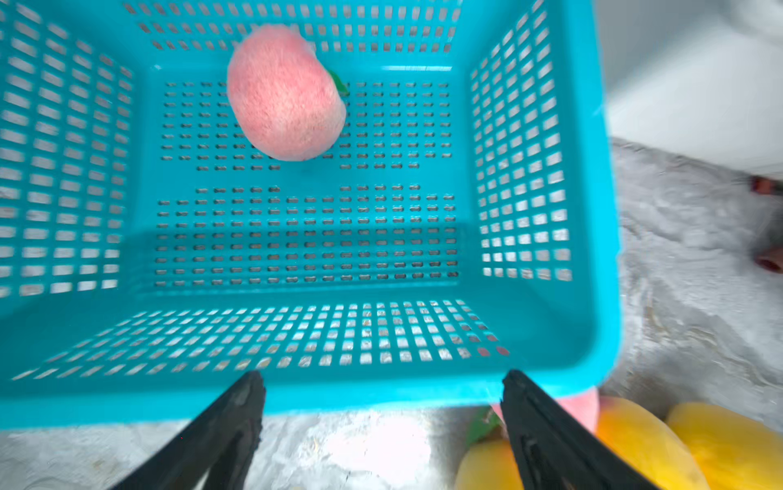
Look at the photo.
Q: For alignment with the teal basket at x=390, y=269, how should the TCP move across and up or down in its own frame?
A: right 0.2 inches and down 1.7 inches
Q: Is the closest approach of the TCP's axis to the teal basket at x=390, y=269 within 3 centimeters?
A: no
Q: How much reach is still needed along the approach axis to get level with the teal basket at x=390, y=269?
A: 5.1 inches
